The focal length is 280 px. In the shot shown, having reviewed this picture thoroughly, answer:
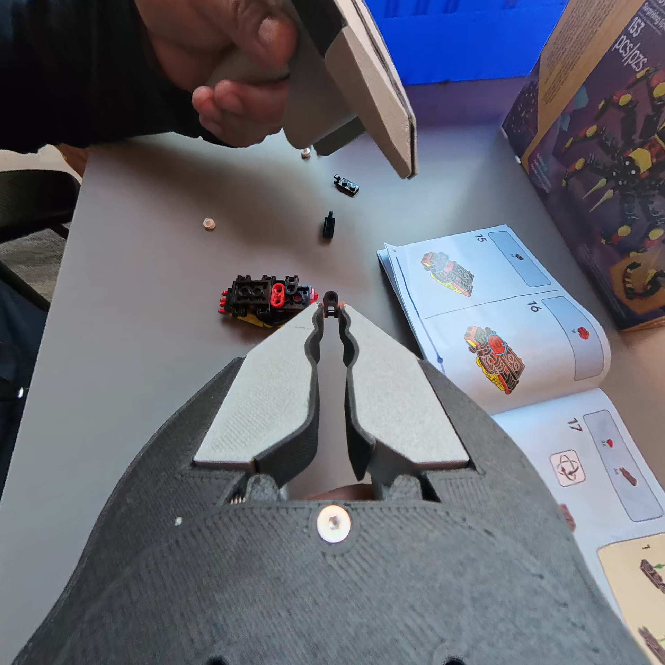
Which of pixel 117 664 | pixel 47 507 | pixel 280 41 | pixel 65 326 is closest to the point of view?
pixel 117 664

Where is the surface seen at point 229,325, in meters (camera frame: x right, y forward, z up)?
(-0.070, 0.190, 0.005)

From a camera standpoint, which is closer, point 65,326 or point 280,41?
point 280,41

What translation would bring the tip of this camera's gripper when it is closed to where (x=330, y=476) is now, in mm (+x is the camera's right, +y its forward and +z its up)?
(-1, 4, -95)

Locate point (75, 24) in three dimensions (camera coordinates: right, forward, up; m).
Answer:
(-0.163, 0.177, 0.196)

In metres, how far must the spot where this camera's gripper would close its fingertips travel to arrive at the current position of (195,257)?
0.124

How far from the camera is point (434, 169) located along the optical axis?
9.21 inches

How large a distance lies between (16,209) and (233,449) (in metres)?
0.409

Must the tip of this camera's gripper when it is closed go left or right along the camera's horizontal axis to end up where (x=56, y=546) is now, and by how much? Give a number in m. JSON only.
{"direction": "left", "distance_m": 0.145}

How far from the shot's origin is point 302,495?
0.505ft

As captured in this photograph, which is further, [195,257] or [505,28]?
[505,28]

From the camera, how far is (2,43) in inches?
7.32

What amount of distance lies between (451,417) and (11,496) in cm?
23.6

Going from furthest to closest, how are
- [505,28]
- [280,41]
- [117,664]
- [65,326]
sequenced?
[505,28] > [65,326] > [280,41] > [117,664]

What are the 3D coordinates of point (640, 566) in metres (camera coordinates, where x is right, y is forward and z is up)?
(0.154, 0.139, -0.117)

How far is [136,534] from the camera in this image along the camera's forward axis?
52mm

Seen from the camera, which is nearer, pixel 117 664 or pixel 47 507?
pixel 117 664

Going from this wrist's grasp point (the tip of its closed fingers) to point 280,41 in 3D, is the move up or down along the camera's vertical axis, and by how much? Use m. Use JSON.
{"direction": "up", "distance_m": 0.125}

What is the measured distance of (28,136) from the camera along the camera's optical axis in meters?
0.235

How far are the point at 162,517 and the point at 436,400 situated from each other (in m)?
0.070

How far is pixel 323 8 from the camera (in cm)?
11.4

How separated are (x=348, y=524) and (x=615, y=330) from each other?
229 mm

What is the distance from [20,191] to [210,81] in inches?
11.10

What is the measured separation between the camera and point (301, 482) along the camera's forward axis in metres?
0.156

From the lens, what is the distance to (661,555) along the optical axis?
0.140 m

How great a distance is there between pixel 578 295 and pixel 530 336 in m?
0.071

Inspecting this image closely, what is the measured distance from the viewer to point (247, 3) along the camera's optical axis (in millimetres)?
134
